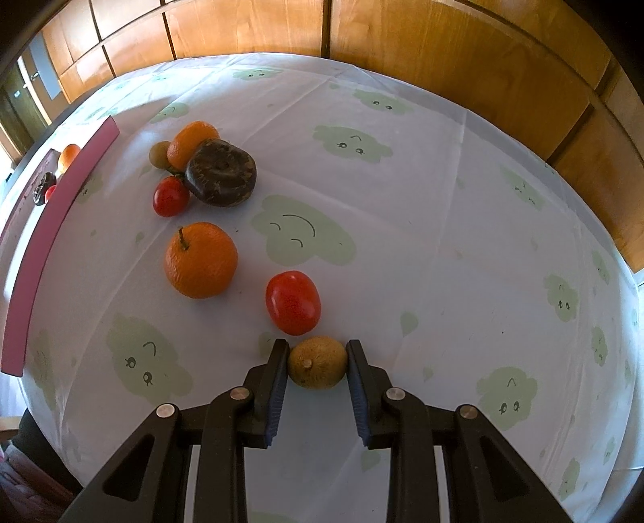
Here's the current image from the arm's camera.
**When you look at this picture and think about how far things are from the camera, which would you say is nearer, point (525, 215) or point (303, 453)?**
point (303, 453)

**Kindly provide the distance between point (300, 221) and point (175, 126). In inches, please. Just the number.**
7.1

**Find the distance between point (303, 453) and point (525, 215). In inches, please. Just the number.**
10.3

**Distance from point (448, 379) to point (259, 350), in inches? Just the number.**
4.2

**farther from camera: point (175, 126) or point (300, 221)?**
point (175, 126)

